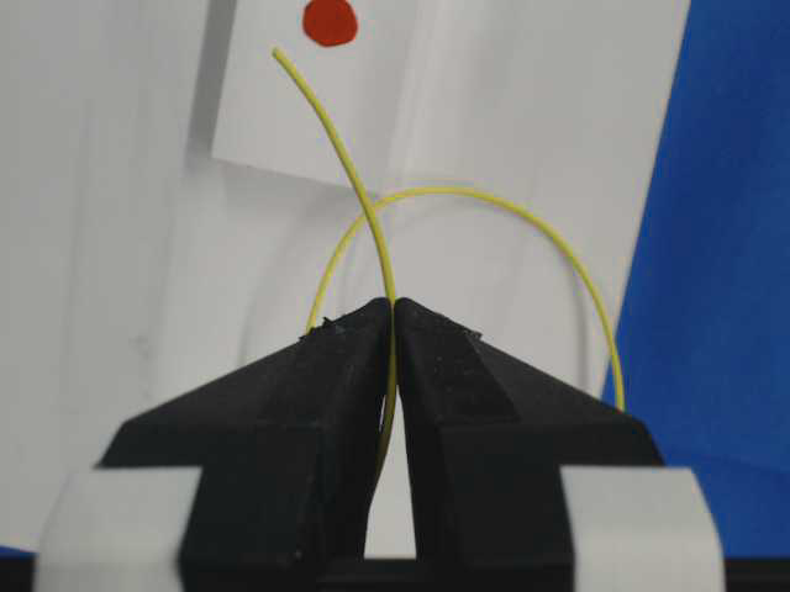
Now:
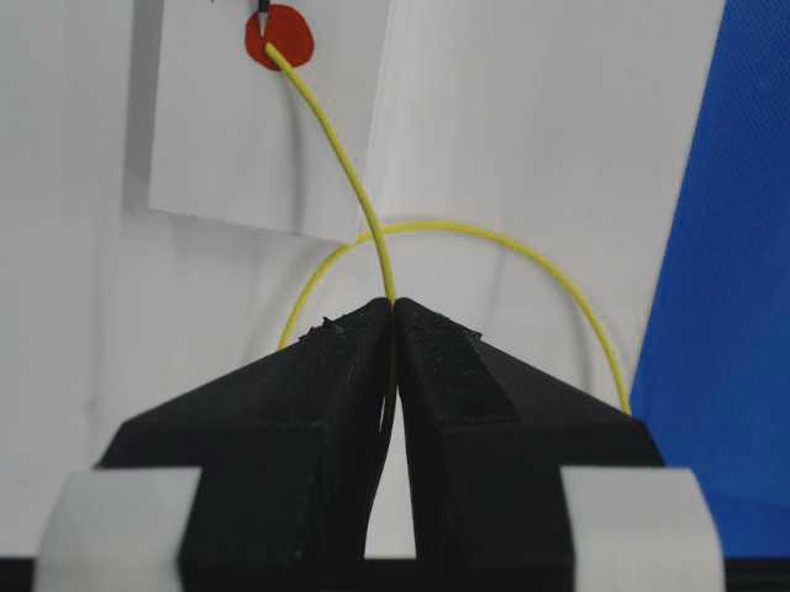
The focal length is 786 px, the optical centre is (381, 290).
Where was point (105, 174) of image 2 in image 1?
[173, 135]
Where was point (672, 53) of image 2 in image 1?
[653, 54]
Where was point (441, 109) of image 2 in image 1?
[460, 92]
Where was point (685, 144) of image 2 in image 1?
[665, 131]
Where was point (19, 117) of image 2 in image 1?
[105, 84]
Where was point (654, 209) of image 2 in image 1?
[640, 185]
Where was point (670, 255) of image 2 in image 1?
[654, 231]
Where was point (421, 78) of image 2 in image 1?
[445, 66]
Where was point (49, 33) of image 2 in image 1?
[138, 15]
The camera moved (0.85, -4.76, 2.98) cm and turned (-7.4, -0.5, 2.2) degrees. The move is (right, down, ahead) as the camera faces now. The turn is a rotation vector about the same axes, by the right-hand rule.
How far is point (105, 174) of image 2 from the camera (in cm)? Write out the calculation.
In image 1: (173, 135)
Lens distortion: small
Without the rotation = (173, 135) rotated by (7.4, 0.5, -2.2) degrees = (165, 35)
Parallax in y = 35 − 174 = -139 px
Pixels from centre = 35 − 290 = -255 px
Depth = (focal length × move down − pixels from centre × move ahead) / parallax = (786 × (-4.76) − (-255) × 2.98) / (-139) = (-3741.36 − (-759.9)) / (-139) = -2981.46 / (-139) = 21.4 cm
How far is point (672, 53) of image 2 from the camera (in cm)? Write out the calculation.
In image 1: (653, 54)
Lens distortion: small
Without the rotation = (653, 54) rotated by (7.4, 0.5, -2.2) degrees = (663, -74)
Parallax in y = -74 − 53 = -127 px
Pixels from centre = -74 − 290 = -364 px
Depth = (focal length × move down − pixels from centre × move ahead) / parallax = (786 × (-4.76) − (-364) × 2.98) / (-127) = (-3741.36 − (-1084.72)) / (-127) = -2656.64 / (-127) = 20.9 cm
